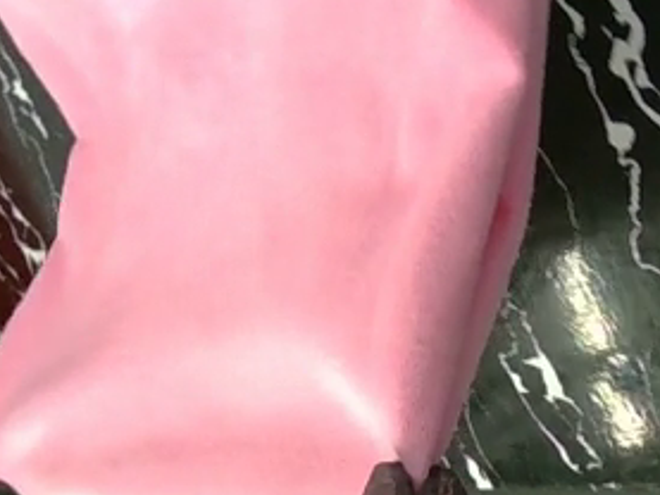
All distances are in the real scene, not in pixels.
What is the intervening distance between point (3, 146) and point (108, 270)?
173 mm

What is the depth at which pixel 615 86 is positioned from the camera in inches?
8.80

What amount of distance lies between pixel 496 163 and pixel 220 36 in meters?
0.141

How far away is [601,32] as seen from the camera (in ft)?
0.727

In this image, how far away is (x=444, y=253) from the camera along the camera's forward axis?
0.166 metres

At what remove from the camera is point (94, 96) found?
34.9cm

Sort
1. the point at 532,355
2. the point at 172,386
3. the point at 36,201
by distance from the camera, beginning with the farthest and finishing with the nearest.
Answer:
the point at 36,201, the point at 532,355, the point at 172,386

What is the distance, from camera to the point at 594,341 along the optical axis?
25.5 centimetres

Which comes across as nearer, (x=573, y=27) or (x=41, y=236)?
(x=573, y=27)

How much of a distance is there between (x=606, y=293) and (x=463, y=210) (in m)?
0.096

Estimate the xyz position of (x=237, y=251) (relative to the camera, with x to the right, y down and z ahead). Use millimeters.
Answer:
(-25, 2, 260)

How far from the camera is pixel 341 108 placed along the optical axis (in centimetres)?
24.7

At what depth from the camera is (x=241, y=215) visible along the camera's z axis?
0.266 meters

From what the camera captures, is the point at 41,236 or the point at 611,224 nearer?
the point at 611,224

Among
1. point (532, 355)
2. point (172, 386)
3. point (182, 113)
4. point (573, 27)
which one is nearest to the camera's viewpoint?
point (573, 27)

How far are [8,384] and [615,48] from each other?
21.8cm

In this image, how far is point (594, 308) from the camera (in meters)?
0.251

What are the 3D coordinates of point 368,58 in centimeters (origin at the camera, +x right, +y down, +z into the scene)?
(1.0, -4.7, 24.1)

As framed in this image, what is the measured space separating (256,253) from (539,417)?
4.01 inches

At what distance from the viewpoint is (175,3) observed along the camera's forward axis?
0.303 metres

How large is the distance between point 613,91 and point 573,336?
0.237ft

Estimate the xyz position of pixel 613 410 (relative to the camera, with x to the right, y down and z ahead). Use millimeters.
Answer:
(82, 47, 259)
